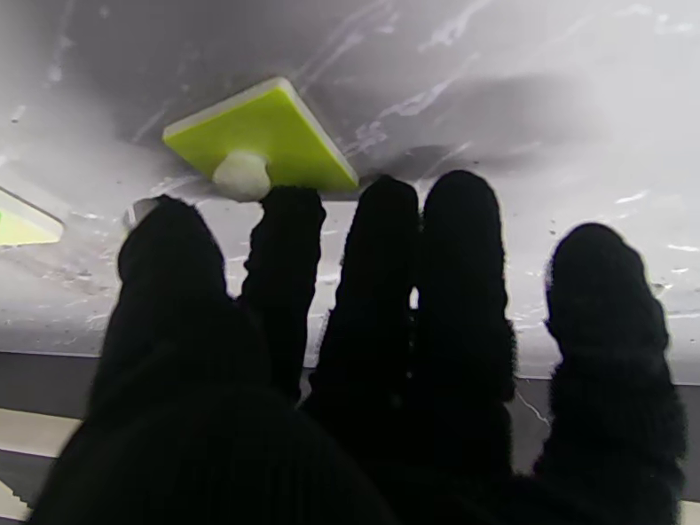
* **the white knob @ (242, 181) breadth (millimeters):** 14
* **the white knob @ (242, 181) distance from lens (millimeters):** 122
